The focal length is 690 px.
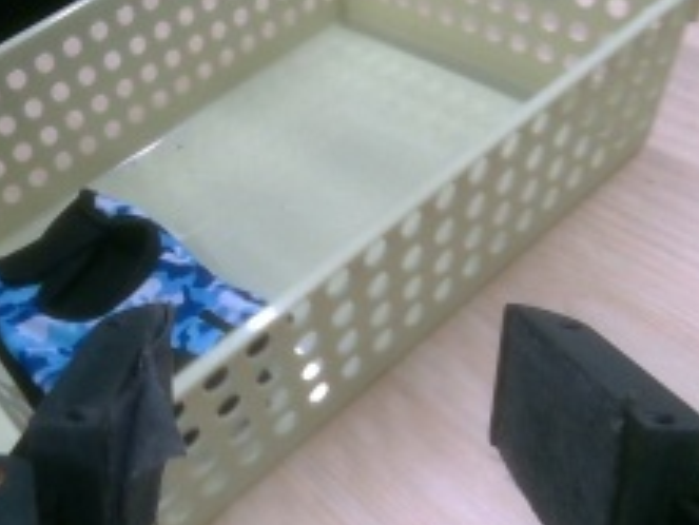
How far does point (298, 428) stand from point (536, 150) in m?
0.12

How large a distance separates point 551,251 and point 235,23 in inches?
7.92

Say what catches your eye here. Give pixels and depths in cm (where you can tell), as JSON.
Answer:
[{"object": "blue camouflage glove", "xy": [124, 292]}, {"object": "pale yellow perforated basket", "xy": [485, 226], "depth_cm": 24.3}]

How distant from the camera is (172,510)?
0.20 metres

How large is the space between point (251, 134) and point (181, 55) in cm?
5.4

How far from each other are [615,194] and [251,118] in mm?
181

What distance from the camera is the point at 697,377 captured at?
24.4cm

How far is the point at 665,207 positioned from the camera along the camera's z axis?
29.4 centimetres

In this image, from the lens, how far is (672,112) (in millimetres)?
330

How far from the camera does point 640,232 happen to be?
286 millimetres

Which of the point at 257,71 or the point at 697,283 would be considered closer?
the point at 697,283

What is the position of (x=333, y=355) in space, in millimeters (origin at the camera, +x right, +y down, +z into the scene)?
(-6, 30, 217)

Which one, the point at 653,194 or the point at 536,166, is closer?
the point at 536,166

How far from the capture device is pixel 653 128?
308mm

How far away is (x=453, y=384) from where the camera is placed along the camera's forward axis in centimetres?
25.1

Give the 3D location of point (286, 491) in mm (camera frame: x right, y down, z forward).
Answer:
(-22, 79, 230)

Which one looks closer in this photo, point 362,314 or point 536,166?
point 362,314

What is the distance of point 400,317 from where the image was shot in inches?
9.26
